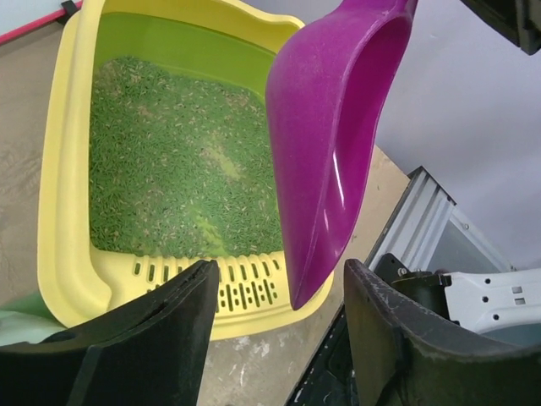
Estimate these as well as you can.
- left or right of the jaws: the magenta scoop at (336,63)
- Right.
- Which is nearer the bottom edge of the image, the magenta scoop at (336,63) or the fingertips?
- The fingertips are nearer the bottom of the image than the magenta scoop at (336,63).
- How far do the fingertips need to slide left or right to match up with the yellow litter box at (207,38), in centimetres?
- 11 cm left, roughly.
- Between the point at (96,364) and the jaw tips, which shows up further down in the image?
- In the image, the point at (96,364) appears further down.
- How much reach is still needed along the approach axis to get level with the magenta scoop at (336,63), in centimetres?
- 3 cm or so.
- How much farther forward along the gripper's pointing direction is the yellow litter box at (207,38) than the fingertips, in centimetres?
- About 38 cm.
